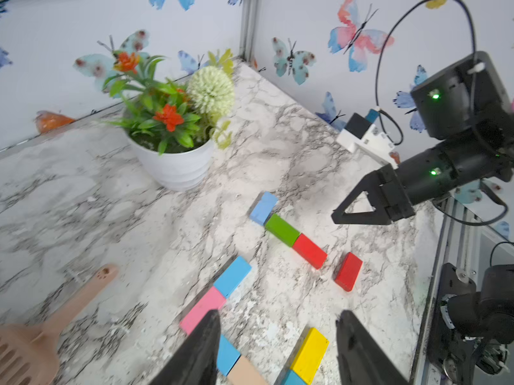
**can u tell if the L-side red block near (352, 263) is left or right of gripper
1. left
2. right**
2

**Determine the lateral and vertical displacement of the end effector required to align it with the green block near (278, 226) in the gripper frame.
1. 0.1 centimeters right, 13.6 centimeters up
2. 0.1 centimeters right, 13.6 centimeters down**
2

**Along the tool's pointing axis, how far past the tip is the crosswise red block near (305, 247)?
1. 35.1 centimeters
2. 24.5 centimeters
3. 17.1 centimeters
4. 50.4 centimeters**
2

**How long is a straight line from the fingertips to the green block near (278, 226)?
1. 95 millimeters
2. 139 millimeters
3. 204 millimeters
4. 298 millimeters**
4

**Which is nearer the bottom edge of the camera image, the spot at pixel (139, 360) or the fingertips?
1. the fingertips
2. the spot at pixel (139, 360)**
2

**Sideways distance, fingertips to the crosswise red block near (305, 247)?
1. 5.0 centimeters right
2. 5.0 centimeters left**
1

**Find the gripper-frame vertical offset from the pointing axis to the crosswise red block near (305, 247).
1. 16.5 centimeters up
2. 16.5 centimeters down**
2

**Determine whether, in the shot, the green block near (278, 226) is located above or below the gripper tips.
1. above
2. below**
1

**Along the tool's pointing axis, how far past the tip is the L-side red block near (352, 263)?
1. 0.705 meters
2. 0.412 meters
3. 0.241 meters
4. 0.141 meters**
3

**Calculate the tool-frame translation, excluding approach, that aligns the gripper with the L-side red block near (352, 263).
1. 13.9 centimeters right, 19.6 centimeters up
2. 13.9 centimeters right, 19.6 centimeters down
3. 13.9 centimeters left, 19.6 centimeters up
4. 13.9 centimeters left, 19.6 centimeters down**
2

